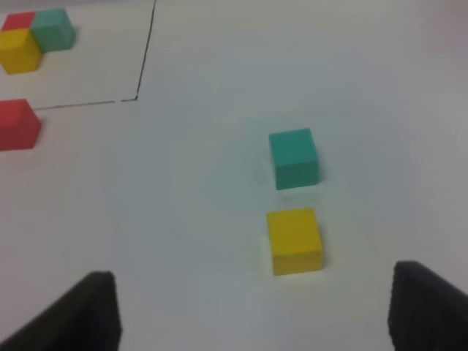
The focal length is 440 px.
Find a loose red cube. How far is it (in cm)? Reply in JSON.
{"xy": [18, 124], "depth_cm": 44.1}
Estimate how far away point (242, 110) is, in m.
0.470
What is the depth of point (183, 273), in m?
0.367
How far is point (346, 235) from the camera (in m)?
0.372
